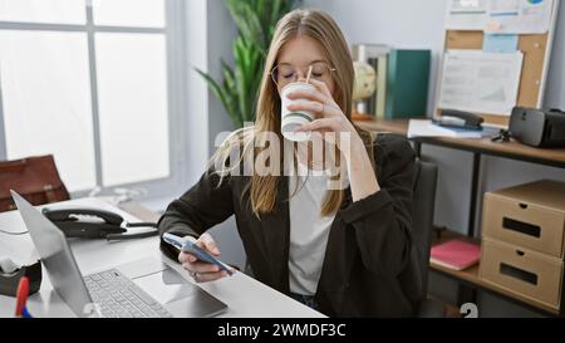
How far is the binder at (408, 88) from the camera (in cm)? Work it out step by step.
Opposite edges: (409, 48), (406, 118)
Real span across the line of sight ~ 29.2 cm
Span in the image = sqrt((409 - 406)**2 + (118 - 48)**2) = 70 px
Focal length ~ 520 px
Distance = focal length * real span / span in the image = 520 * 29.2 / 70 = 216.9 cm
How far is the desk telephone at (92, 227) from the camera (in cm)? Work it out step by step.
Opposite edges: (47, 218), (156, 224)
Real span across the line of sight ~ 28.4 cm
Span in the image = sqrt((156 - 47)**2 + (224 - 218)**2) = 109 px
Distance = focal length * real span / span in the image = 520 * 28.4 / 109 = 135.5 cm
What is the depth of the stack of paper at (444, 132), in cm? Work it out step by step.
Opposite edges: (407, 128), (494, 128)
Real span across the line of sight ~ 31.0 cm
Span in the image = 494 - 407 = 87 px
Distance = focal length * real span / span in the image = 520 * 31.0 / 87 = 185.3 cm
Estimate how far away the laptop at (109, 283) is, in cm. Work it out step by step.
Opposite edges: (17, 209), (226, 309)
Real span across the line of sight ~ 42.6 cm
Span in the image = sqrt((226 - 17)**2 + (309 - 209)**2) = 232 px
Distance = focal length * real span / span in the image = 520 * 42.6 / 232 = 95.5 cm
